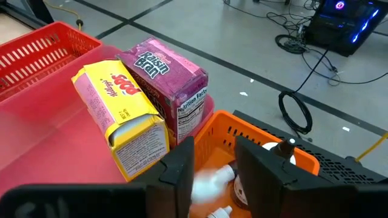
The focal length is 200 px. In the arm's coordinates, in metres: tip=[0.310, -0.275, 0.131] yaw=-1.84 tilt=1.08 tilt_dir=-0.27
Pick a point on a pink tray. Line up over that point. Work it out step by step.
Pink tray: at (41, 133)
Spot straight below the gripper: (204, 207)
Offset right in the image ≈ -0.208 m
Offset up in the image ≈ 0.084 m
Image right, in the arm's axes = (cos(yaw), sin(yaw)) = (cos(-1.84), sin(-1.84)) = (-0.266, -0.964)
Image up, in the arm's axes = (-sin(yaw), cos(yaw)) = (0.964, -0.266)
Move = offset right × image right + offset up × image up = -0.208 × (-0.266, -0.964) + 0.084 × (0.964, -0.266) = (0.136, 0.178) m
New position = tip + move = (0.310, -0.275) + (0.136, 0.178) = (0.446, -0.097) m
Distance to move = √(0.136² + 0.178²) = 0.224 m
Already lined up (within 0.02 m)? 0.224 ≥ 0.02, so no
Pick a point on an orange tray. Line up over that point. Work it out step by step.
Orange tray: at (227, 129)
Spot straight below the gripper: (204, 207)
Offset right in the image ≈ 0.025 m
Offset up in the image ≈ 0.073 m
Image right, in the arm's axes = (cos(yaw), sin(yaw)) = (cos(-1.84), sin(-1.84)) = (-0.266, -0.964)
Image up, in the arm's axes = (-sin(yaw), cos(yaw)) = (0.964, -0.266)
Move = offset right × image right + offset up × image up = 0.025 × (-0.266, -0.964) + 0.073 × (0.964, -0.266) = (0.064, -0.044) m
New position = tip + move = (0.310, -0.275) + (0.064, -0.044) = (0.374, -0.319) m
Distance to move = √(0.064² + (-0.044)²) = 0.078 m
Already lined up (within 0.02 m)? 0.078 ≥ 0.02, so no
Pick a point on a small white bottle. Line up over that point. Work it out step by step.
Small white bottle: at (208, 181)
Spot straight below the gripper: (204, 207)
Offset right in the image ≈ 0.004 m
Offset up in the image ≈ 0.025 m
Image right, in the arm's axes = (cos(yaw), sin(yaw)) = (cos(-1.84), sin(-1.84)) = (-0.266, -0.964)
Image up, in the arm's axes = (-sin(yaw), cos(yaw)) = (0.964, -0.266)
Move = offset right × image right + offset up × image up = 0.004 × (-0.266, -0.964) + 0.025 × (0.964, -0.266) = (0.023, -0.011) m
New position = tip + move = (0.310, -0.275) + (0.023, -0.011) = (0.333, -0.286) m
Distance to move = √(0.023² + (-0.011)²) = 0.025 m
Already lined up (within 0.02 m)? 0.025 ≥ 0.02, so no
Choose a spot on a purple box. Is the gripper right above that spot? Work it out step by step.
Purple box: at (172, 81)
Spot straight below the gripper: (204, 207)
Offset right in the image ≈ -0.027 m
Offset up in the image ≈ 0.054 m
Image right, in the arm's axes = (cos(yaw), sin(yaw)) = (cos(-1.84), sin(-1.84)) = (-0.266, -0.964)
Image up, in the arm's axes = (-sin(yaw), cos(yaw)) = (0.964, -0.266)
Move = offset right × image right + offset up × image up = -0.027 × (-0.266, -0.964) + 0.054 × (0.964, -0.266) = (0.059, 0.012) m
New position = tip + move = (0.310, -0.275) + (0.059, 0.012) = (0.369, -0.263) m
Distance to move = √(0.059² + 0.012²) = 0.060 m
Lined up (within 0.02 m)? 0.060 ≥ 0.02, so no
